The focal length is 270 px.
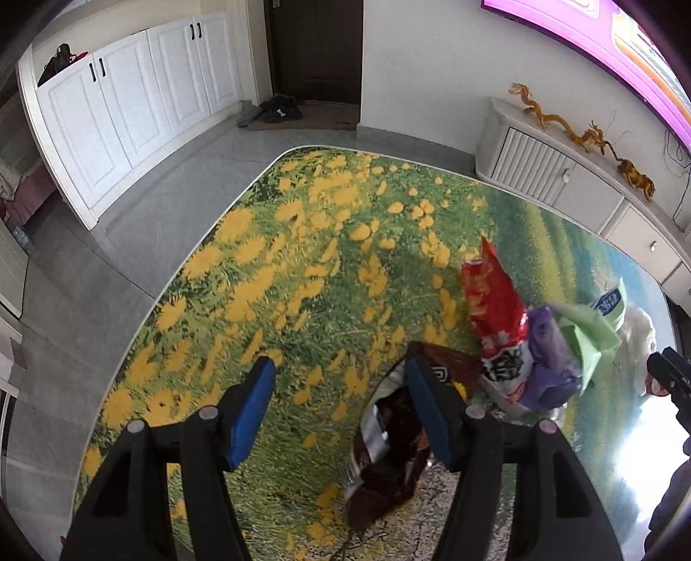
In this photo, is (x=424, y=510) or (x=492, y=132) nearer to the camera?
(x=424, y=510)

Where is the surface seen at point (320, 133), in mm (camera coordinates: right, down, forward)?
(-121, -876, 1290)

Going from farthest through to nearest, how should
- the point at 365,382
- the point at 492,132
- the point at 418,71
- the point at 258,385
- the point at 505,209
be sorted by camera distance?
the point at 418,71 → the point at 492,132 → the point at 505,209 → the point at 365,382 → the point at 258,385

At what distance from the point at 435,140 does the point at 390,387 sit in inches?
50.98

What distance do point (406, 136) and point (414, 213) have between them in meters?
1.162

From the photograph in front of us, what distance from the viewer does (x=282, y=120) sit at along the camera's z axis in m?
1.401

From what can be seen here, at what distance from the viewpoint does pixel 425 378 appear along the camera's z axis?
0.095 m

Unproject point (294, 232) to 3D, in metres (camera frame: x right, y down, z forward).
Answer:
(-0.037, -0.045, 0.200)

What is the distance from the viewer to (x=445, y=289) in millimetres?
169

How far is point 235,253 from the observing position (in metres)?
0.190

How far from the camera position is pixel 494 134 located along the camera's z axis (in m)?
0.703

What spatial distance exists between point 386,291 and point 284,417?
0.324 ft

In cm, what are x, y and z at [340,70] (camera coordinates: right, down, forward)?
(-1.3, -153.3, 137.5)

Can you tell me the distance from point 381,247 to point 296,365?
103 millimetres

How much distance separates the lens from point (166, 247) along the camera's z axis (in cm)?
85.9

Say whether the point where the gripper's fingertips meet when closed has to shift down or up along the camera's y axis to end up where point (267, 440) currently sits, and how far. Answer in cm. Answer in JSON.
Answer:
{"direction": "down", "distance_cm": 4.4}

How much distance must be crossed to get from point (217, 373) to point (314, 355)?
2.37 inches

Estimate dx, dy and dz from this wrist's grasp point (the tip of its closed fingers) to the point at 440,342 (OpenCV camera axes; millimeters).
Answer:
(59, -4, 18)

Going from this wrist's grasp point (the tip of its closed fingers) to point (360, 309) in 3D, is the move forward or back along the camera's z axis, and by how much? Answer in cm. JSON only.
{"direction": "forward", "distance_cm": 3.2}

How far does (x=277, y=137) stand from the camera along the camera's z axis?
50.62 inches

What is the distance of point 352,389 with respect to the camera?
13.5 cm

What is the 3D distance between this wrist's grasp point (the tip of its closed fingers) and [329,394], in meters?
0.022

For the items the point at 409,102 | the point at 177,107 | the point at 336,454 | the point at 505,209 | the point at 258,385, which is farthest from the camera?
the point at 177,107

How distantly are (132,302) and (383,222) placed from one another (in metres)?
0.940

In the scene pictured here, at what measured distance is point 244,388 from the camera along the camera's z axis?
8.8 centimetres

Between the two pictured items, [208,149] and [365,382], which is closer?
[365,382]

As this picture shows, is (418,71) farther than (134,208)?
No
